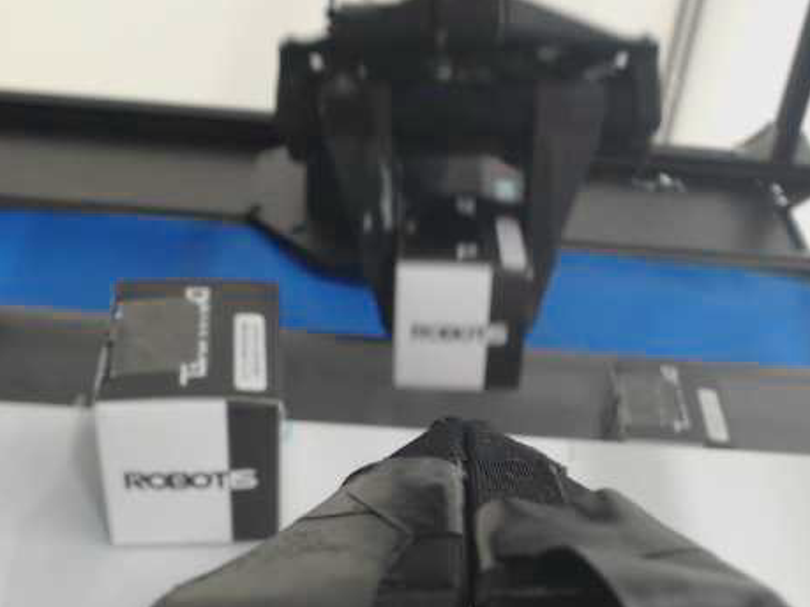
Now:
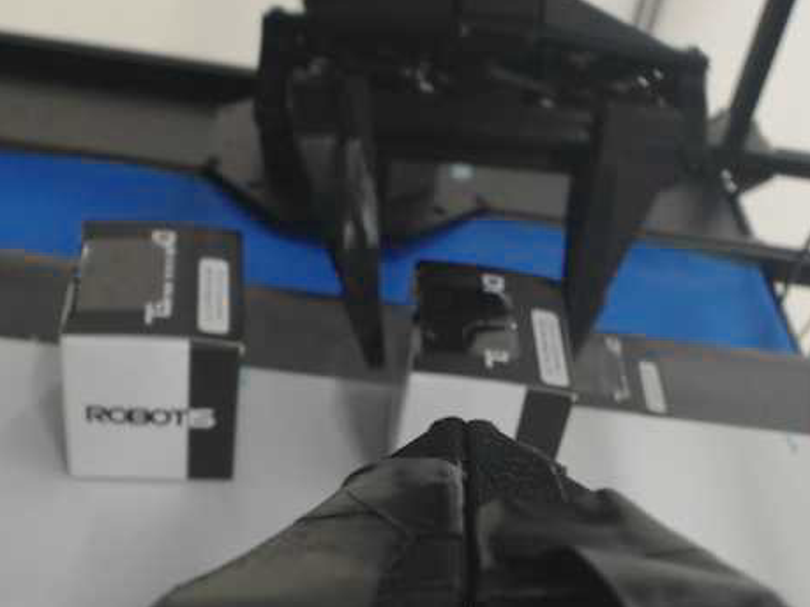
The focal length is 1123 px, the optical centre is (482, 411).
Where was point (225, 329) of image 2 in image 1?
[262, 385]
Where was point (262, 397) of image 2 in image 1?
[305, 453]
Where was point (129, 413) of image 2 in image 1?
[169, 478]
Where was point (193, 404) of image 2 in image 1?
[233, 465]
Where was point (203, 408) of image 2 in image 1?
[245, 468]
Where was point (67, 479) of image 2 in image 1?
[110, 548]
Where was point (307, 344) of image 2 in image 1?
[356, 389]
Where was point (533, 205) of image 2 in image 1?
[588, 233]
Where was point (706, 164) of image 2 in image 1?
[754, 180]
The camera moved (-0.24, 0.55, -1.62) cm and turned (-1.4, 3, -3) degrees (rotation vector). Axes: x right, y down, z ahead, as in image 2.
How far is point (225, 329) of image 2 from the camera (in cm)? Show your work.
In image 1: (262, 385)
Lens distortion: small
Without the rotation = (262, 385) rotated by (1.4, -3, 3) degrees = (202, 344)
Parallax in x = 202 - 225 = -23 px
Pixels from centre = 202 - 482 = -280 px
Depth = (focal length * move right - pixels from centre * move ahead) / parallax = (1123 * (-0.24) - (-280) * (-1.62)) / (-23) = (-269.52 - 453.6) / (-23) = -723.12 / (-23) = 31.4 cm
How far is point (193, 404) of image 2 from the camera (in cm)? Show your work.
In image 1: (233, 465)
Lens distortion: small
Without the rotation = (233, 465) rotated by (1.4, -3, 3) degrees = (169, 423)
Parallax in x = 169 - 193 = -24 px
Pixels from centre = 169 - 482 = -313 px
Depth = (focal length * move right - pixels from centre * move ahead) / parallax = (1123 * (-0.24) - (-313) * (-1.62)) / (-24) = (-269.52 - 507.06) / (-24) = -776.58 / (-24) = 32.4 cm
